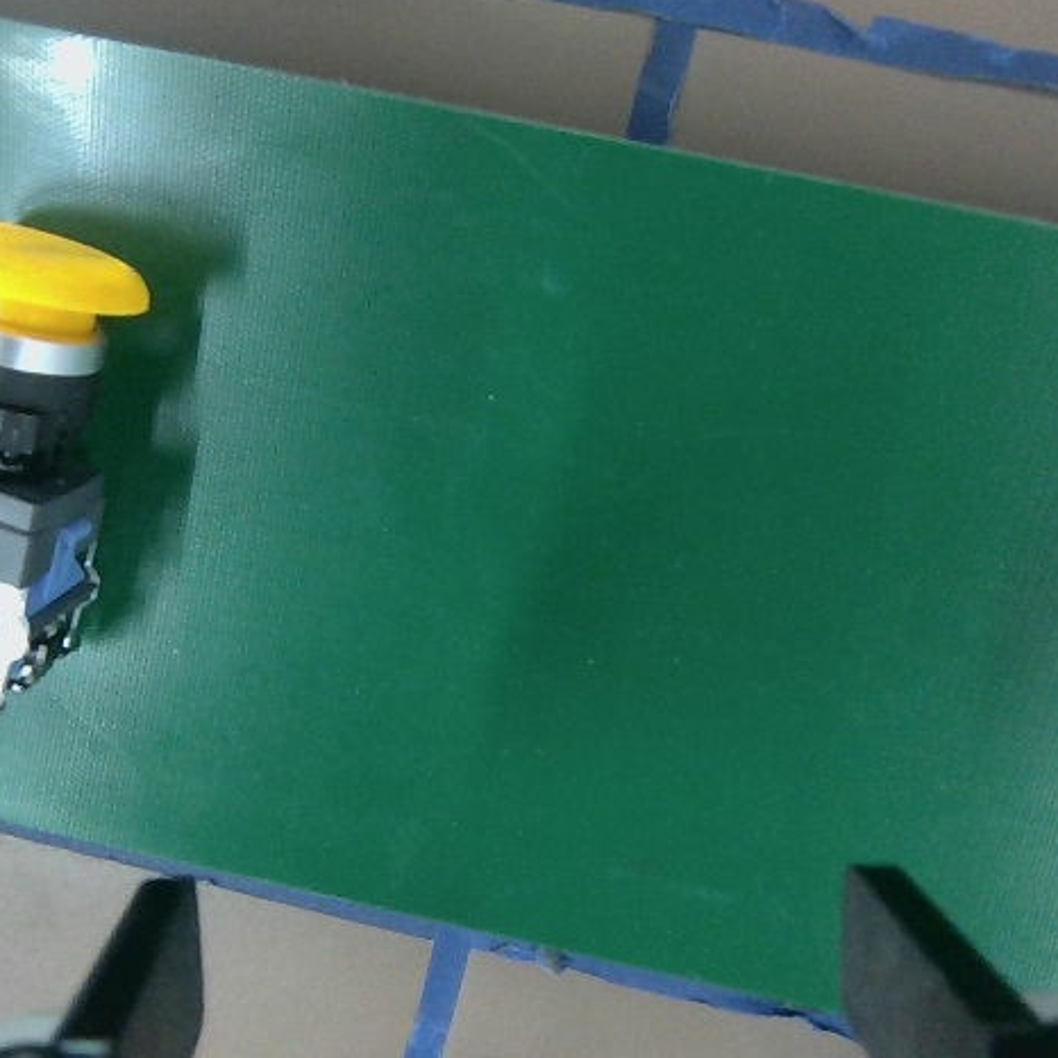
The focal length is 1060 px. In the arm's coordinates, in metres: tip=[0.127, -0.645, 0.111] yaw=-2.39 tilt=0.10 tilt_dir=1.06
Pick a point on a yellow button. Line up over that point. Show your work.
Yellow button: pixel (35, 284)
Going straight down, the gripper lands at: (518, 782)
Gap right in the image ≈ -0.076 m
Gap up in the image ≈ 0.094 m
Image right, in the arm's axes = (cos(yaw), sin(yaw)) = (cos(-2.39), sin(-2.39)) = (-0.731, -0.683)
Image up, in the arm's axes = (-sin(yaw), cos(yaw)) = (0.683, -0.731)
Move = gap right × image right + gap up × image up = -0.076 × (-0.731, -0.683) + 0.094 × (0.683, -0.731) = (0.120, -0.017) m
New position = tip + move = (0.127, -0.645) + (0.120, -0.017) = (0.247, -0.662) m
Distance to move = √(0.120² + (-0.017)²) = 0.121 m
Lined up before the move (within 0.02 m)? 0.121 ≥ 0.02, so no
